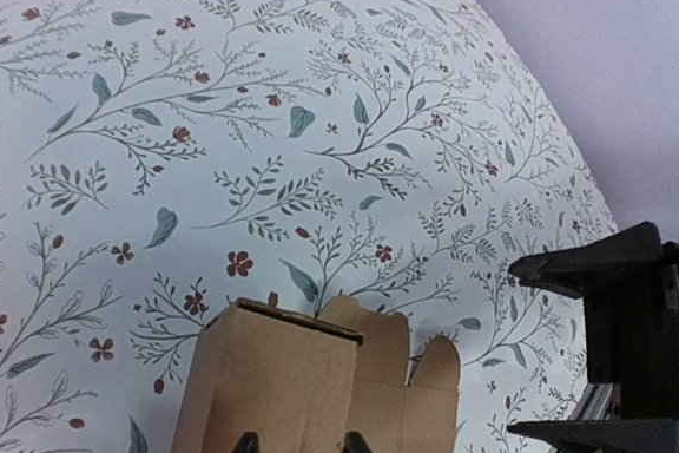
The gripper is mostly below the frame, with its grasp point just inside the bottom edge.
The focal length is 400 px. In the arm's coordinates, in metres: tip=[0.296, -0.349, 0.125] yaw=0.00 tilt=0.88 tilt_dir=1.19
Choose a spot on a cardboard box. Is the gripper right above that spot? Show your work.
Cardboard box: at (407, 422)
Where the gripper would land: (206, 415)
Error right in the picture: about 0.131 m
Error up in the picture: about -0.008 m
Picture right, in the arm's axes = (cos(yaw), sin(yaw)) = (cos(0.00), sin(0.00)) = (1.000, 0.000)
Picture up, in the arm's axes = (-sin(yaw), cos(yaw)) = (0.000, 1.000)
Move = error right * picture right + error up * picture up = 0.131 * (1.000, 0.000) + (-0.008) * (0.000, 1.000) = (0.131, -0.008) m
New position = tip + move = (0.296, -0.349) + (0.131, -0.008) = (0.427, -0.357) m
Distance to move = sqrt(0.131^2 + (-0.008)^2) = 0.131 m
Lined up (within 0.02 m)? 0.131 >= 0.02, so no
